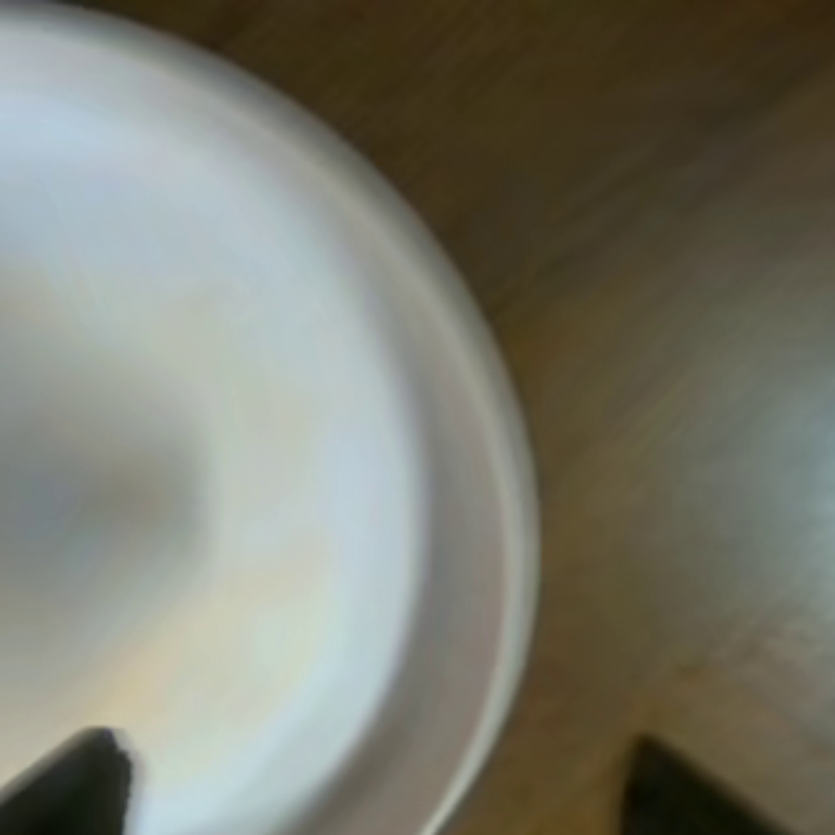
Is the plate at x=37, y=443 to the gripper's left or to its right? left
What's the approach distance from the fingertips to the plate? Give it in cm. ~7.9 centimetres
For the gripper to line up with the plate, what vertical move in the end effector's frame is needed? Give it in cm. 0.7 centimetres up
